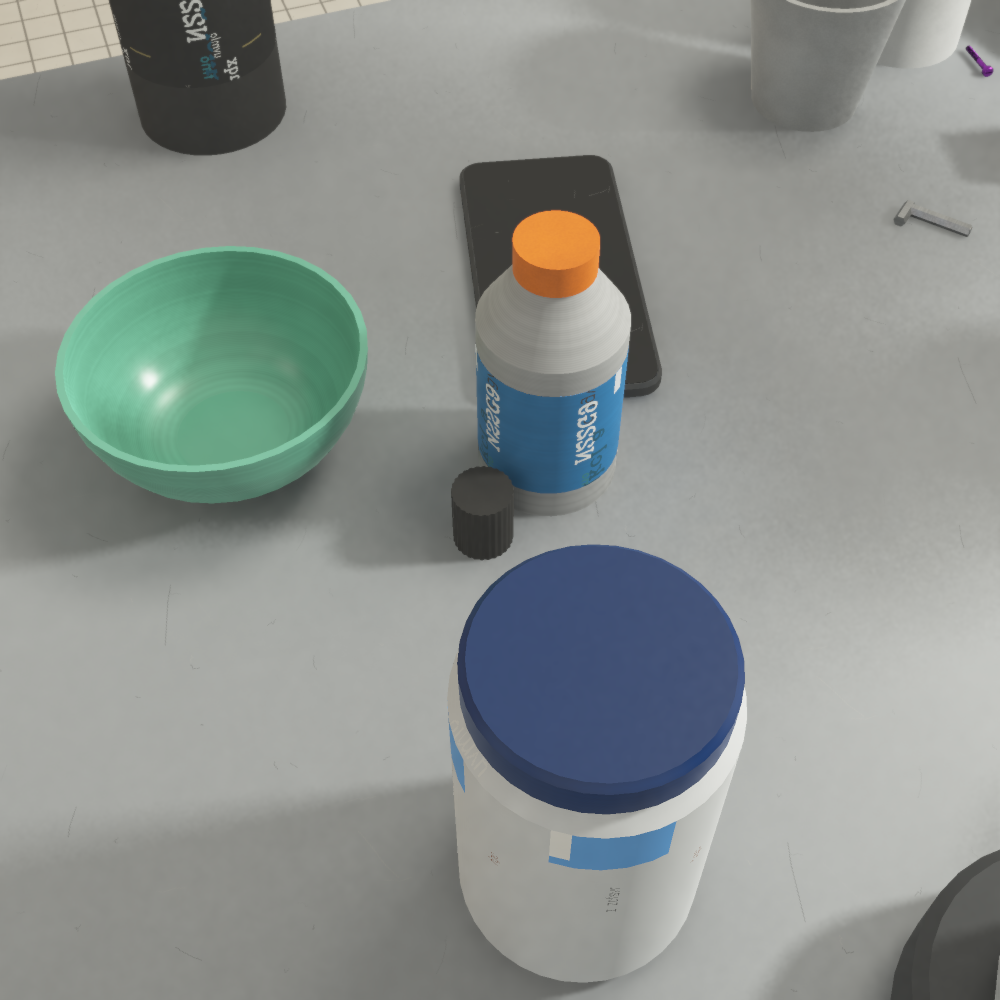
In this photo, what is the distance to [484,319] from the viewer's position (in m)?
0.473

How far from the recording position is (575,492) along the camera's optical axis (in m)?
0.520

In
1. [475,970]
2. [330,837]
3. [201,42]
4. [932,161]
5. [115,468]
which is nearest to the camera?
[475,970]

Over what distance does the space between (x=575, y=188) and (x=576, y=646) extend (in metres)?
0.360

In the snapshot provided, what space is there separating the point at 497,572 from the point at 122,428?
0.541 feet

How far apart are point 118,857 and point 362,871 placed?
82 millimetres

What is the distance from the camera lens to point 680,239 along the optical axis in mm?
628

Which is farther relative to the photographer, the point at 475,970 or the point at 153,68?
the point at 153,68

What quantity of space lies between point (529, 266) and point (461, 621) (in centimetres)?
13.8

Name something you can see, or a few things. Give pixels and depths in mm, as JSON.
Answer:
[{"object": "bolt", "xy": [980, 62], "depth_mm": 707}, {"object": "cap", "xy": [482, 512], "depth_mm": 494}]

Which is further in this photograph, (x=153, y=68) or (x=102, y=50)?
(x=102, y=50)

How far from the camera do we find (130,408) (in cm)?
54.5

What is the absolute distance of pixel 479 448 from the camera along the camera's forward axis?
529 mm

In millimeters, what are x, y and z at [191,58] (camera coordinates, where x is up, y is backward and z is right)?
(208, -623, -146)

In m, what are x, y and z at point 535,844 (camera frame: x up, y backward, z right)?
(-0.087, -0.335, 0.009)

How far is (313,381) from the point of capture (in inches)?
21.96

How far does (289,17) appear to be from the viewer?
2.109m

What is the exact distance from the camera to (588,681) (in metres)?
0.326
